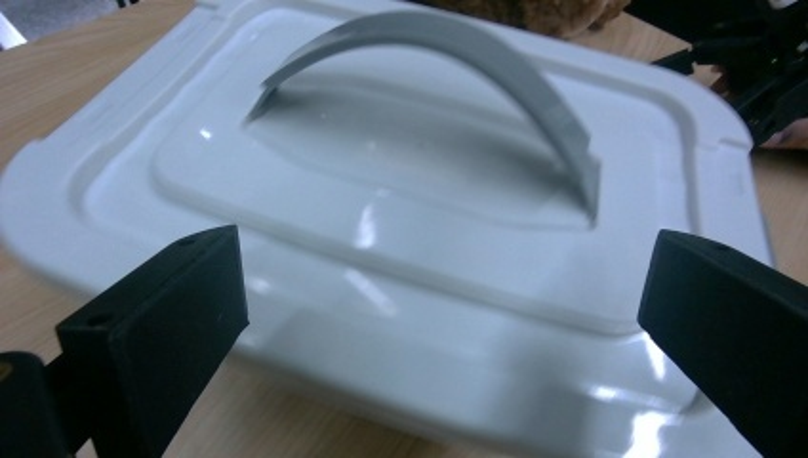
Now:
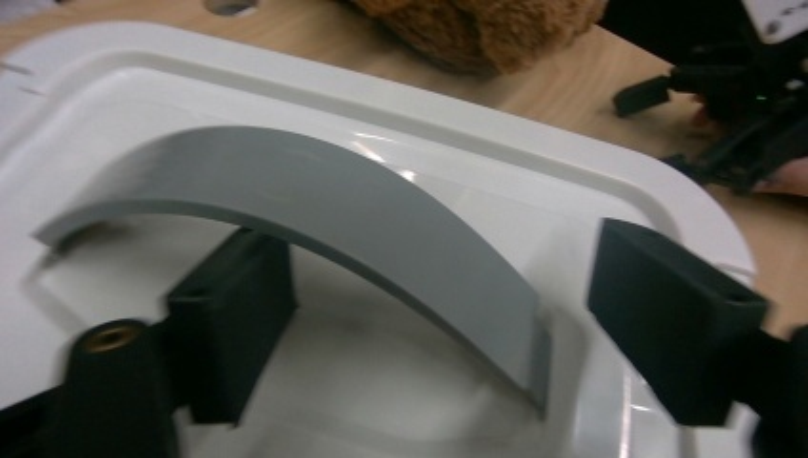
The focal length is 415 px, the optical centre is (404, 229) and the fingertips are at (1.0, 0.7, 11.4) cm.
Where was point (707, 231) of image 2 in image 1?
[717, 116]
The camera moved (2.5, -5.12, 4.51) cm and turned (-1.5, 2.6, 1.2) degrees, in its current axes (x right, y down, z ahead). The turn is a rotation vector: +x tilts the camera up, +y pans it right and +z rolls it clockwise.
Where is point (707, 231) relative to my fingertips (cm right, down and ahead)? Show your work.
Match in image 1: (717, 116)
Lens distortion: small
Without the rotation = (717, 116) rotated by (1.5, -2.6, -1.2) degrees = (688, 102)
Parallax in y = 102 − 231 = -129 px
Pixels from centre = 102 − 229 = -127 px
Depth = (focal length × move down − pixels from centre × move ahead) ÷ parallax = (415 × (-5.12) − (-127) × 4.51) ÷ (-129) = (-2124.8 − (-572.77)) ÷ (-129) = -1552.03 ÷ (-129) = 12.0 cm
Right of the camera = (x − centre x) × depth ÷ focal length = (707 − 404) × 12.0 ÷ 415 = 8.8 cm
Down from the camera = (y − centre y) × depth ÷ focal length = (231 − 229) × 12.0 ÷ 415 = 0.1 cm
Offset = (right, down, depth) − fingertips = (8.8, 0.1, 12.0) − (1.0, 0.7, 11.4) = (7.8, -0.6, 0.6) cm
Between the fingers? no
